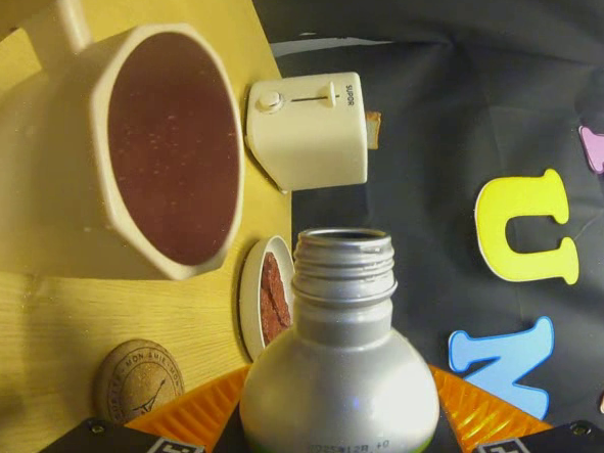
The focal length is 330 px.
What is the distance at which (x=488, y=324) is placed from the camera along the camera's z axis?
63.0cm

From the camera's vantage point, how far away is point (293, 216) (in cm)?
74.5

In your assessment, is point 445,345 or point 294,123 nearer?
point 294,123

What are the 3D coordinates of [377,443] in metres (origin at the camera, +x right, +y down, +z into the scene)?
(0.019, 0.070, 0.074)

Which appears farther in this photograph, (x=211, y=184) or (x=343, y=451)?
(x=211, y=184)

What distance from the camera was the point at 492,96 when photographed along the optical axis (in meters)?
0.811

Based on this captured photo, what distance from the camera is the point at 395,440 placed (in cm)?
7.5

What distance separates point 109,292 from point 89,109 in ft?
0.510

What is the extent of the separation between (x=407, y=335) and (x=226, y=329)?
1.575 ft

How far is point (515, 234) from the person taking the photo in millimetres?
688

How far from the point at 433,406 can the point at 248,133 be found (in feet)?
1.280

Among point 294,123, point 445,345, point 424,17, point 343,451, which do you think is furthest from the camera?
point 424,17

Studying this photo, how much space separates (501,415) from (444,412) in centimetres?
2.1

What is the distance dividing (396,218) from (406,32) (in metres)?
0.664

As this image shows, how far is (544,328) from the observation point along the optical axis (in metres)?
0.608

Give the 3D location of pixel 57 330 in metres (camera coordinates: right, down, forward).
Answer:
(-0.118, 0.054, 0.120)

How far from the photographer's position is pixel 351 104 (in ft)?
1.297

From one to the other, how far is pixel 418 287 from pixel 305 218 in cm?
30.3

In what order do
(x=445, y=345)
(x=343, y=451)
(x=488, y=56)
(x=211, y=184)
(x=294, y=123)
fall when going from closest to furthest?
1. (x=343, y=451)
2. (x=211, y=184)
3. (x=294, y=123)
4. (x=445, y=345)
5. (x=488, y=56)

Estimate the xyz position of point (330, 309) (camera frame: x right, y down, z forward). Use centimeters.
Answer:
(0.7, 2.6, 8.8)

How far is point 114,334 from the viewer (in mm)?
158

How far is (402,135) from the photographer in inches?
31.11

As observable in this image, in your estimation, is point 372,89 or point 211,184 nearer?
point 211,184
